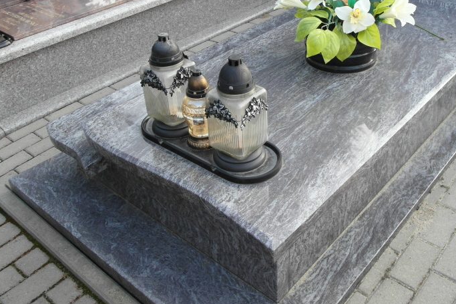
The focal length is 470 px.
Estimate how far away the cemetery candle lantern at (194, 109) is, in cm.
164.3
